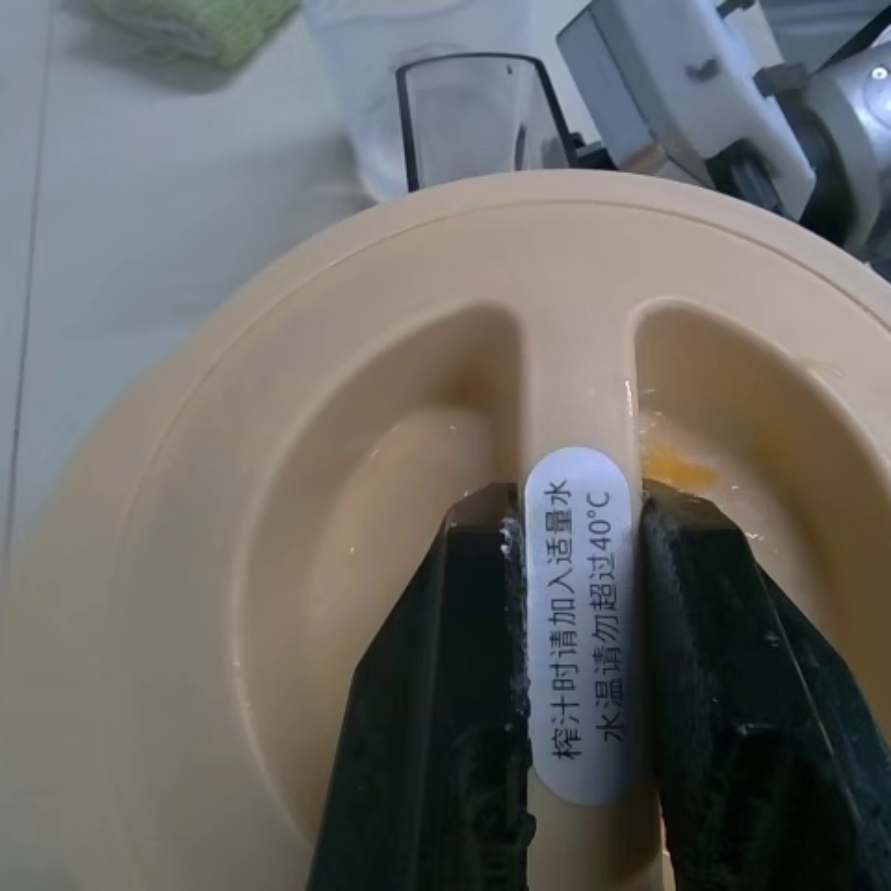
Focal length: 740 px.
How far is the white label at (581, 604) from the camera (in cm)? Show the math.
Real span ≈ 4.1 cm
Edges: (577, 447), (587, 804)
Span in the image = √((587 - 577)² + (804 - 447)²) = 357 px
Distance = focal length × real span / span in the image = 740 × 4.1 / 357 = 8.5 cm
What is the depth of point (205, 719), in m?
0.087
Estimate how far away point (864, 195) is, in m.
0.193
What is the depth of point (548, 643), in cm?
8.1
